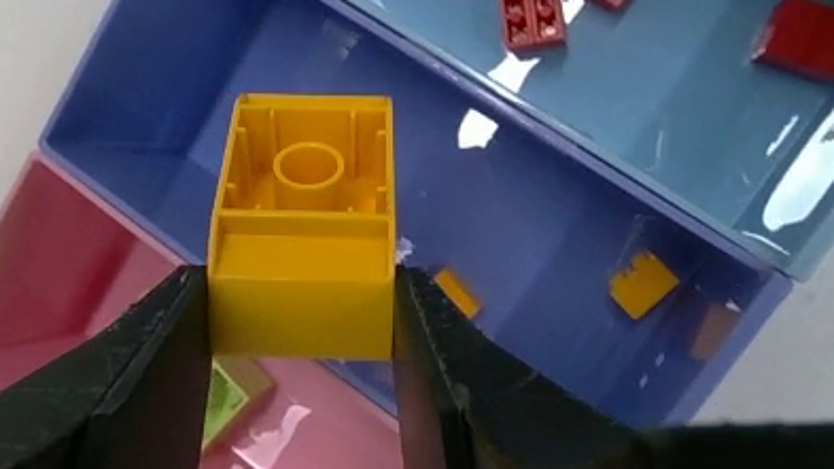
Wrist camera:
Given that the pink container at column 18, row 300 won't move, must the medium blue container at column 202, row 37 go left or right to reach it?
left
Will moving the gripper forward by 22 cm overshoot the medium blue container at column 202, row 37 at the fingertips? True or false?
true
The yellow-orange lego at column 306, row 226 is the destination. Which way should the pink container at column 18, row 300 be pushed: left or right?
right
